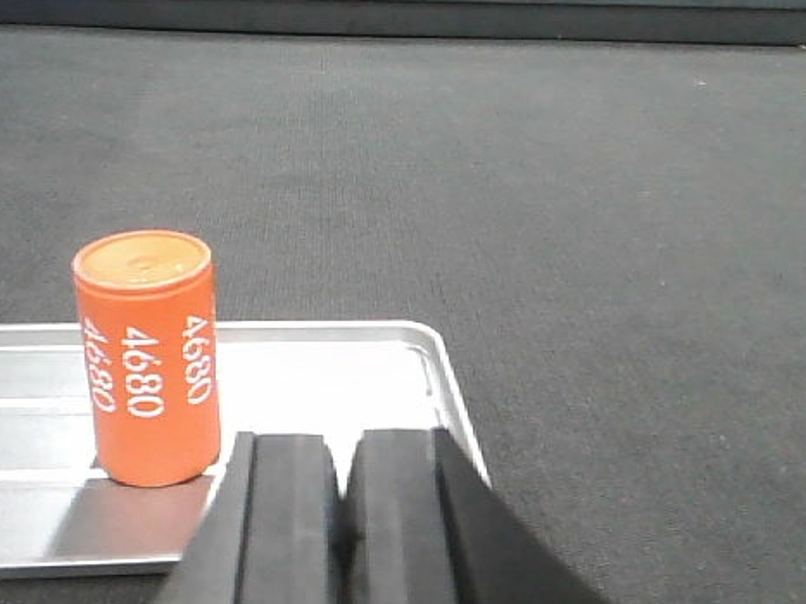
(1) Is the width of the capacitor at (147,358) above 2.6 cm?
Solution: yes
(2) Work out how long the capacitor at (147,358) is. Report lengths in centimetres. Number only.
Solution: 9.1
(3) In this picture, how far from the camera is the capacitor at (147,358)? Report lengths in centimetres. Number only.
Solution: 28.0
